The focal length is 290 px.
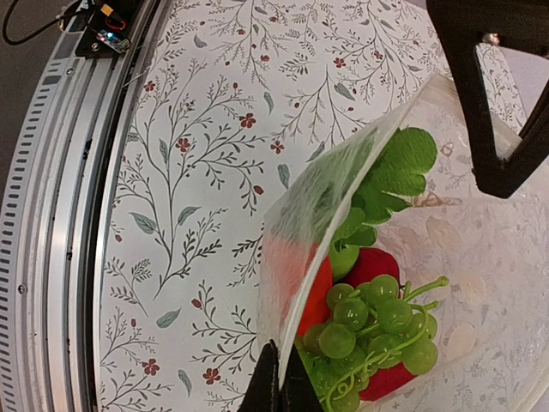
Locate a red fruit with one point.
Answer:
[371,266]

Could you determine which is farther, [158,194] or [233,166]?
[233,166]

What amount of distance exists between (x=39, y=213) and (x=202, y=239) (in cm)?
19.6

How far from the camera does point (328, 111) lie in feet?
1.13

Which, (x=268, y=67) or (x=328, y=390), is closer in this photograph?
(x=328, y=390)

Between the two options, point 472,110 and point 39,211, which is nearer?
point 472,110

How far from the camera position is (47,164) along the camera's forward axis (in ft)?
0.87

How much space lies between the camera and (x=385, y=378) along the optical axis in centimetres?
13.7

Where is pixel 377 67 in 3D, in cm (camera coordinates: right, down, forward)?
(15.0, -20.1, 38.0)

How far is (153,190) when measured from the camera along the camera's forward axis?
0.29 meters

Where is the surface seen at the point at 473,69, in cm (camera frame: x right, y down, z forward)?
(6.4, -4.4, 7.3)

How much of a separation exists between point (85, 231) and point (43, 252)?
0.06 metres

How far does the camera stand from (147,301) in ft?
0.86

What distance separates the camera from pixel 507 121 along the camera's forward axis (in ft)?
1.40

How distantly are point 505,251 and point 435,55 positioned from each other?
35.2 cm

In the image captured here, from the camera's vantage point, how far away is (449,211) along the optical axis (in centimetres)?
35.5

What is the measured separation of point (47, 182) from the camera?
0.26 meters

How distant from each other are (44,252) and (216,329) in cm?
20.8
